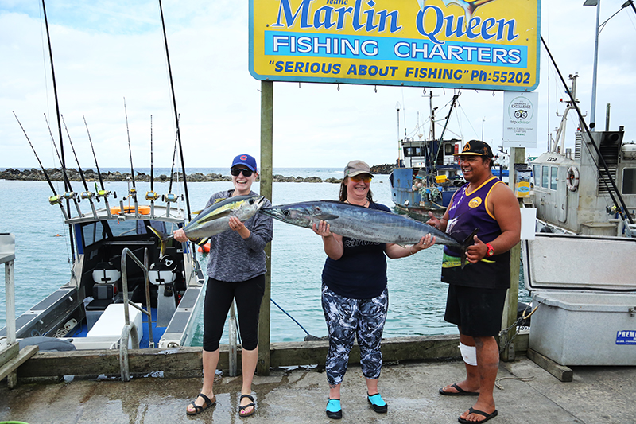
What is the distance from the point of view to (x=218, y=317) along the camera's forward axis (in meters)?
3.01

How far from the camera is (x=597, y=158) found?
1257cm

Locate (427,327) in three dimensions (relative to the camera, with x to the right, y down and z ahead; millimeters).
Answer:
(2670, 2816, 10156)

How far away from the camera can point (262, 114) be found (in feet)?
11.4

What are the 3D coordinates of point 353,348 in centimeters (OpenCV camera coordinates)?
(33, 126, 386)

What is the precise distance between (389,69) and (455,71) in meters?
0.62

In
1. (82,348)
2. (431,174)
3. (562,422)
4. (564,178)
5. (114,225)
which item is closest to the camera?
(562,422)

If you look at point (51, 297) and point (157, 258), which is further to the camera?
point (157, 258)

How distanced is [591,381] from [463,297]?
1.58m

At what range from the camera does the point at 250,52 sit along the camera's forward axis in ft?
11.1

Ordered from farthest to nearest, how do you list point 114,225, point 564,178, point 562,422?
point 564,178 > point 114,225 > point 562,422

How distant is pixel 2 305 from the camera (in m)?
11.5

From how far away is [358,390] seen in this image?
3393mm

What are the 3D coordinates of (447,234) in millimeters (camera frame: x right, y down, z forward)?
(935, 160, 2992)

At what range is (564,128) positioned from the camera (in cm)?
1495

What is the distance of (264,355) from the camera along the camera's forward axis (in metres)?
3.66

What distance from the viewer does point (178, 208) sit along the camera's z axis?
7453 mm

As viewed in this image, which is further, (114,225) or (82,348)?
(114,225)

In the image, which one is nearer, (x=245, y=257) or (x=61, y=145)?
(x=245, y=257)

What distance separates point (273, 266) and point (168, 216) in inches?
418

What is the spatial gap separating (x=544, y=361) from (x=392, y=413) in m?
1.70

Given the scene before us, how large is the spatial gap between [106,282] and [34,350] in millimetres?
3731

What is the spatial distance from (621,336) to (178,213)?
6.26 meters
